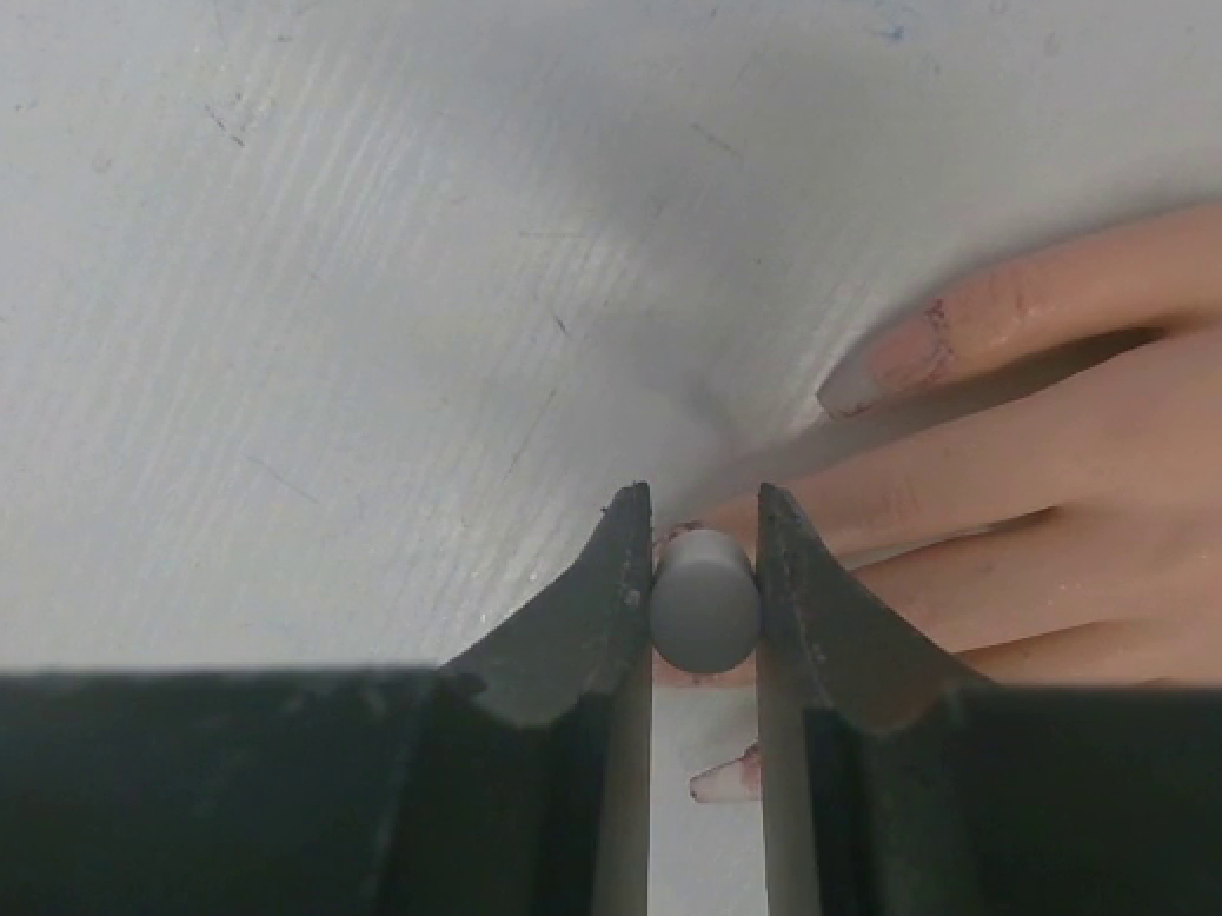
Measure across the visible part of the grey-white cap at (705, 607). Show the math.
True size ≈ 1.9 cm
Edge pixels: (705, 530), (705, 672)
Apparent size = 672 - 530 = 142 px
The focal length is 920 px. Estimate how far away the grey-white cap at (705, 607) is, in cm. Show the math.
Depth = focal length × true size / apparent size = 920 × 1.9 / 142 = 12.3 cm
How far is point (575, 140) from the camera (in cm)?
16.3
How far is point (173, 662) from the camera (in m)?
0.18
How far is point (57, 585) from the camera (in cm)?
17.3
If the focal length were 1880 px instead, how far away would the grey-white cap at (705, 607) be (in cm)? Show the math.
Depth = focal length × true size / apparent size = 1880 × 1.9 / 142 = 25.2 cm
